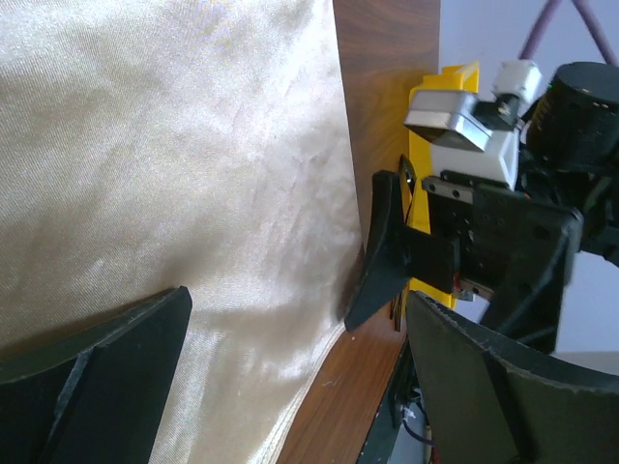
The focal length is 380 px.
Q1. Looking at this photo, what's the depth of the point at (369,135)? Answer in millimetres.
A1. Depth: 342 mm.

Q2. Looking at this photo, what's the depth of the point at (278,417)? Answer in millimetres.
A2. Depth: 233 mm.

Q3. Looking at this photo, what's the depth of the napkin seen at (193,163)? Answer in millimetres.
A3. Depth: 152 mm.

